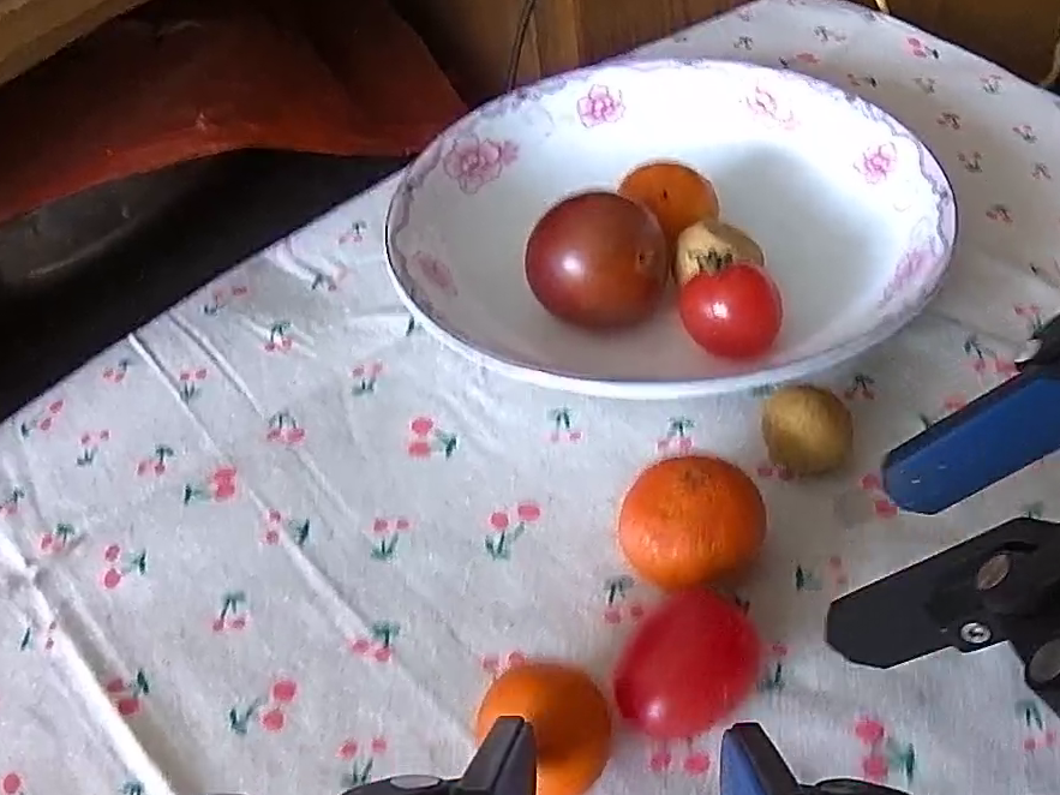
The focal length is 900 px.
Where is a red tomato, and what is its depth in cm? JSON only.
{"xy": [683, 673], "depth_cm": 18.2}
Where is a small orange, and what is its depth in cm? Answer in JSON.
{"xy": [670, 190], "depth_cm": 26.8}
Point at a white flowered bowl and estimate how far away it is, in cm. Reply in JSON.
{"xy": [844, 201], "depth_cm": 29.3}
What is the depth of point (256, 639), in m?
0.215
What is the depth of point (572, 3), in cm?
35.6
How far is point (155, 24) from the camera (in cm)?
33.6
